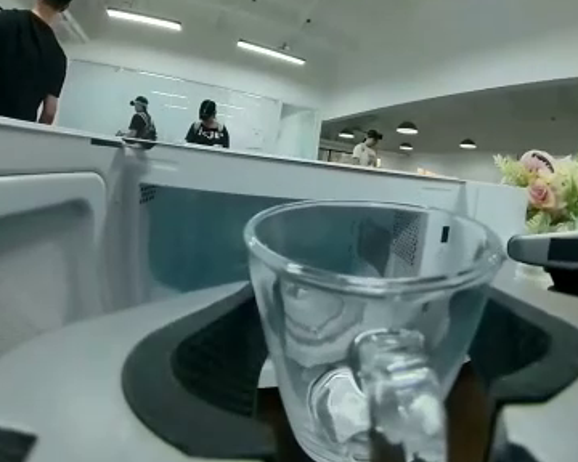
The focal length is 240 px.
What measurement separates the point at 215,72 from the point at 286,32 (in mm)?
1704

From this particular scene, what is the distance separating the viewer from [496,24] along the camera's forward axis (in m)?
1.44

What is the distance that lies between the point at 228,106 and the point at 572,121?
27.191ft

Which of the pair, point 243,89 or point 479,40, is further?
point 243,89

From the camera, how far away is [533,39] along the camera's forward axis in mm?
1140

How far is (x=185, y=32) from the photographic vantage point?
3.94 meters

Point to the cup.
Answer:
[368, 337]

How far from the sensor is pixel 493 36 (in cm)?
153.9

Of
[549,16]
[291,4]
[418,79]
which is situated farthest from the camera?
[291,4]

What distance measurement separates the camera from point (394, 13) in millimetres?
2738

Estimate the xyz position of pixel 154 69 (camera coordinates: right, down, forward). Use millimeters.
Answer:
(-2884, -2915, 4120)

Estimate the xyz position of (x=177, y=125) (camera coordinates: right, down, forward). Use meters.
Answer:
(-2.338, -1.949, 4.635)

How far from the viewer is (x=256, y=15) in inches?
135.73

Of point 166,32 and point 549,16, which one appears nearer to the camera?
point 549,16

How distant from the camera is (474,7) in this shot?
158.9 centimetres

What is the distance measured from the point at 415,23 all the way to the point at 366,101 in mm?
1725

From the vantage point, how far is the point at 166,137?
15.202 feet

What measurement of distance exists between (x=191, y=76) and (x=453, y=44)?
488.3 centimetres
